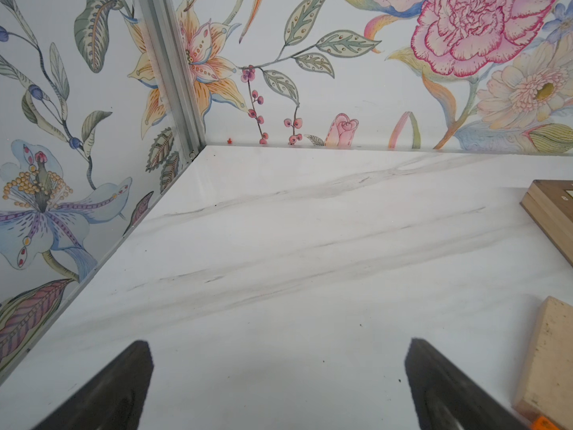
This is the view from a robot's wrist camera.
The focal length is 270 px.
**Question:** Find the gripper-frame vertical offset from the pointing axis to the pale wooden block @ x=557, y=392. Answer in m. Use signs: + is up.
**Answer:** -0.078

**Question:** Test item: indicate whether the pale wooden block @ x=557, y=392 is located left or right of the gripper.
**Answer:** right

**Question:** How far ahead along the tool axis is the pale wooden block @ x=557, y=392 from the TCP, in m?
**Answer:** 0.032

